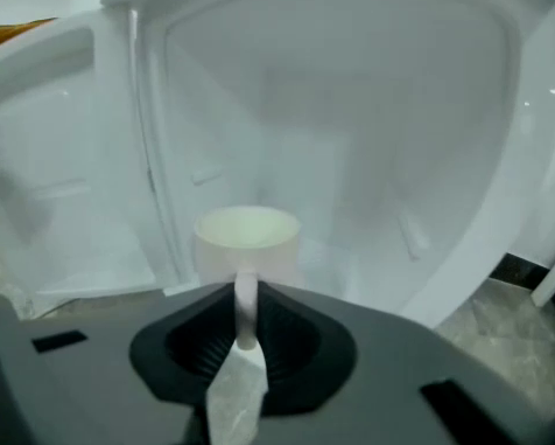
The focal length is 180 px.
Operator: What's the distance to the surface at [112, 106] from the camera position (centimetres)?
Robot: Looks like 9.1cm.
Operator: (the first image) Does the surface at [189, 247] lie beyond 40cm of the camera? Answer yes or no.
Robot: no
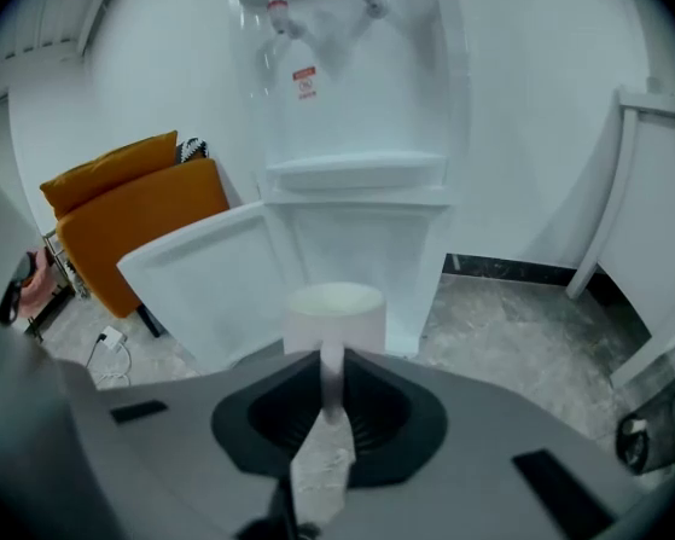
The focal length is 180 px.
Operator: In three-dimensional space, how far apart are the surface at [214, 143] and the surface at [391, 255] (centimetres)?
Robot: About 89.5cm, straight-line.
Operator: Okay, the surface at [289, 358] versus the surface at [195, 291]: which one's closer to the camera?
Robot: Should be the surface at [289, 358].
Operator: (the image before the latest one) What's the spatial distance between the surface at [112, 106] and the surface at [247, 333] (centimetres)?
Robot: That's roughly 21.2cm.
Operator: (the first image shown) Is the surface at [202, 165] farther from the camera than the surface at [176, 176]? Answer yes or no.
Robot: yes
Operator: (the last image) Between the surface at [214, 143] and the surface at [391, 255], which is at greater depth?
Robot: The surface at [214, 143] is farther.
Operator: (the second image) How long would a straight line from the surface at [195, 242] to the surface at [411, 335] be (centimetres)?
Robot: The distance is about 50.6cm.
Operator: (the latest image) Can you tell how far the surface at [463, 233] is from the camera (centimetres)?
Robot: Depth: 55.3cm.
